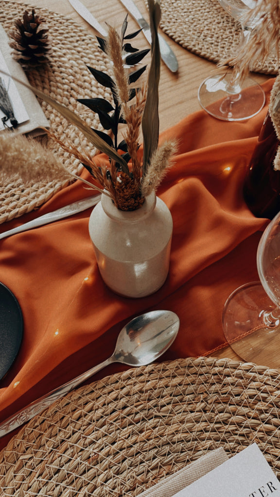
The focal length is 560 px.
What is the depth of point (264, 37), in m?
0.403
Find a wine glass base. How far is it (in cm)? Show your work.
Pixel: (231, 100)
Endpoints: (198, 93), (264, 103)
Size in pixels = sqrt((264 - 198)^2 + (103 - 93)^2) = 67 px
Real size: about 7.2 cm
Distance = focal length * real size / size in pixels = 560 * 7.2 / 67 = 60.2 cm
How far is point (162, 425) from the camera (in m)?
0.447
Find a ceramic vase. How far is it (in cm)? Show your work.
Pixel: (132, 245)
Endpoints: (107, 196), (139, 296)
Size in pixels = sqrt((139 - 107)^2 + (296 - 196)^2) = 105 px
Real size: about 8.4 cm
Distance = focal length * real size / size in pixels = 560 * 8.4 / 105 = 44.8 cm
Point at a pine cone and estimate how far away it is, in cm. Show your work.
Pixel: (29, 41)
Endpoints: (26, 10), (31, 66)
Size in pixels = sqrt((31 - 26)^2 + (66 - 10)^2) = 56 px
Real size: about 5.9 cm
Distance = focal length * real size / size in pixels = 560 * 5.9 / 56 = 59.0 cm
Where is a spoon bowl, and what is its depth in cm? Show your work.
Pixel: (146, 338)
Endpoints: (114, 360), (177, 315)
Size in pixels = sqrt((177 - 114)^2 + (360 - 315)^2) = 77 px
Real size: about 6.6 cm
Distance = focal length * real size / size in pixels = 560 * 6.6 / 77 = 48.0 cm
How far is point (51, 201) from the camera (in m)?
0.548
